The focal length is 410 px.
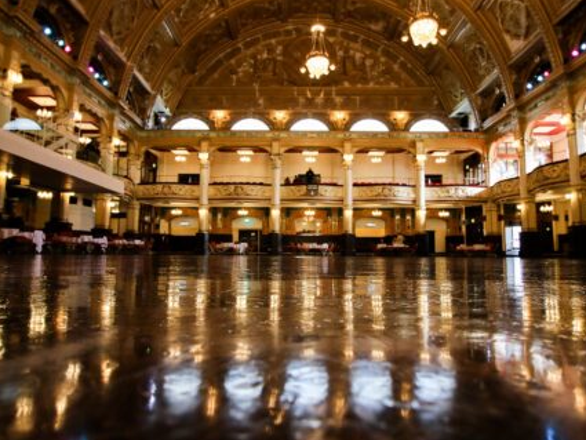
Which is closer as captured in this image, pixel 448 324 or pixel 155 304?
pixel 448 324

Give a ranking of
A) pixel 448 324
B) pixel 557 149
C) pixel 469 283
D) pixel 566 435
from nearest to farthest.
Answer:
1. pixel 566 435
2. pixel 448 324
3. pixel 469 283
4. pixel 557 149

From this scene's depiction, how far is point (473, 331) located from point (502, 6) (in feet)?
72.4

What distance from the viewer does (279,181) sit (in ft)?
78.3

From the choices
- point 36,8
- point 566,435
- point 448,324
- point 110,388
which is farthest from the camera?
point 36,8

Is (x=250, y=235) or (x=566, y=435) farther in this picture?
(x=250, y=235)

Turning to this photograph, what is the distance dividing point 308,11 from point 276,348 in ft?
89.6

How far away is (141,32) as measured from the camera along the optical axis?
1958cm

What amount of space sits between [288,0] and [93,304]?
25984mm

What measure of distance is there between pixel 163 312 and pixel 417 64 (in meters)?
27.6

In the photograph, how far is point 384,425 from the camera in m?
0.35

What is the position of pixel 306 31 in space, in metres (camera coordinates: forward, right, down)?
(25.46, 0.86, -11.62)

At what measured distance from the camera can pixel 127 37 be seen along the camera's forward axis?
19.5m

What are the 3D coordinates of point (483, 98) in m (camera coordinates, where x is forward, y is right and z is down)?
(23.26, 10.75, -6.84)

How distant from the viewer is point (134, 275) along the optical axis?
289cm

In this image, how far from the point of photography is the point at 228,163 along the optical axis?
27.0 meters

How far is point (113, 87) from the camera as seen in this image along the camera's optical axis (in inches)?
786

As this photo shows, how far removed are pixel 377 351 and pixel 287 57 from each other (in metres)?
27.3

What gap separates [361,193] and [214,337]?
23516mm

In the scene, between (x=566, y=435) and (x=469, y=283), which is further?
(x=469, y=283)

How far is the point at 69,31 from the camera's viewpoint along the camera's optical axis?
16446 mm

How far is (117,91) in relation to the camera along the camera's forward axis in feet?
65.3

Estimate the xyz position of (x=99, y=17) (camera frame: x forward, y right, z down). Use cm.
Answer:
(1661, -772, -811)
